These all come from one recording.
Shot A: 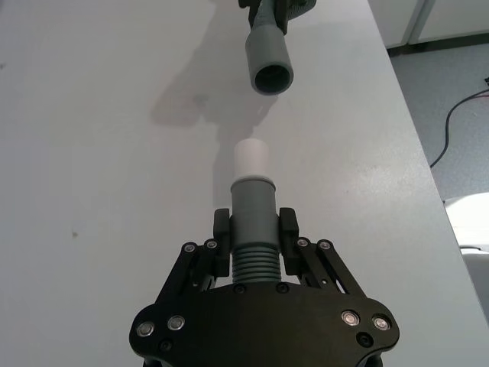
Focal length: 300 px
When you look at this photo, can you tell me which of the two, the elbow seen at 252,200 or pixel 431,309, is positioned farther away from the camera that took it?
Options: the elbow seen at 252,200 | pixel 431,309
pixel 431,309
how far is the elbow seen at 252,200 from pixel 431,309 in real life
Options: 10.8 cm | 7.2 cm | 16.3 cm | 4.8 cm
16.3 cm
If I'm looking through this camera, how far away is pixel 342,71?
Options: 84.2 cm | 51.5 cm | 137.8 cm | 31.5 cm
31.5 cm
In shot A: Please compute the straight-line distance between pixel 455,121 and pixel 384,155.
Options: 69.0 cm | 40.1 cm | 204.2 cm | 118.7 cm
118.7 cm
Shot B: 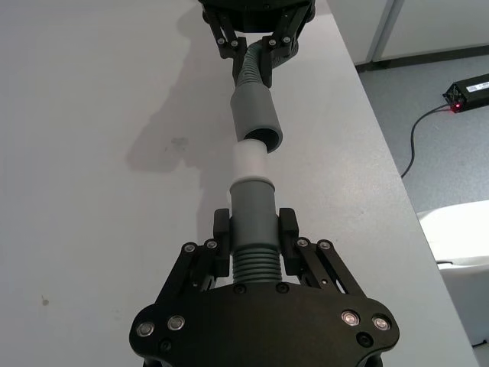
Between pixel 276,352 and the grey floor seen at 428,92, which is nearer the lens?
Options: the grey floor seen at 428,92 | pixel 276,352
pixel 276,352
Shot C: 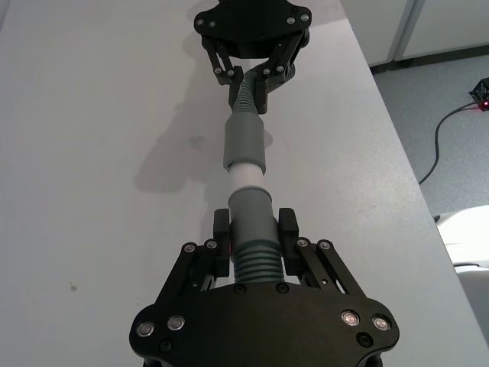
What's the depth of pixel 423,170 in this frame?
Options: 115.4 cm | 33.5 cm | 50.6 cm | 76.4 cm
115.4 cm
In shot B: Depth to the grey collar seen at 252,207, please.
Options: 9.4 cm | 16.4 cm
16.4 cm
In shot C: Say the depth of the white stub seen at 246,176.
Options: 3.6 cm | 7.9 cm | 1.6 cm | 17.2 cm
17.2 cm
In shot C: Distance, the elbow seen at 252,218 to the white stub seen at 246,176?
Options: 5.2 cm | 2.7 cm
2.7 cm
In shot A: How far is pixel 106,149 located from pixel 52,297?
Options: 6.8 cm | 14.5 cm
14.5 cm
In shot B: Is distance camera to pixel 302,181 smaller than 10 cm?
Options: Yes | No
No
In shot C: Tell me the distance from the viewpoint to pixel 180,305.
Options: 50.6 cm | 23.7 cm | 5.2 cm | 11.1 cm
11.1 cm
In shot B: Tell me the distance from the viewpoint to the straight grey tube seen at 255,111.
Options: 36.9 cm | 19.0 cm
19.0 cm
